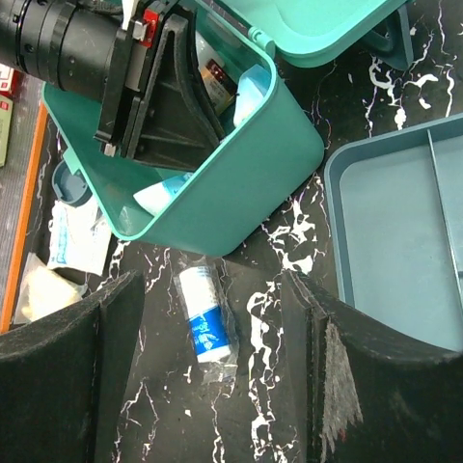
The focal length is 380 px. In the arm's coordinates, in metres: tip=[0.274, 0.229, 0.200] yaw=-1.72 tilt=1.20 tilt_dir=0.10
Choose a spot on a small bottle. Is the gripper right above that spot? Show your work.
Small bottle: at (210, 340)
Where the gripper would land: (342, 303)
Error right in the picture ≈ -0.108 m
Error up in the picture ≈ -0.027 m
Picture right, in the arm's axes = (cos(yaw), sin(yaw)) = (cos(-1.72), sin(-1.72)) = (-0.149, -0.989)
Picture up, in the arm's axes = (-sin(yaw), cos(yaw)) = (0.989, -0.149)
Move = error right × picture right + error up × picture up = -0.108 × (-0.149, -0.989) + (-0.027) × (0.989, -0.149) = (-0.011, 0.111) m
Target = tip + move = (0.274, 0.229) + (-0.011, 0.111) = (0.263, 0.340) m
Distance to move = √((-0.011)² + 0.111²) = 0.112 m
Lined up (within 0.02 m)? 0.112 ≥ 0.02, so no
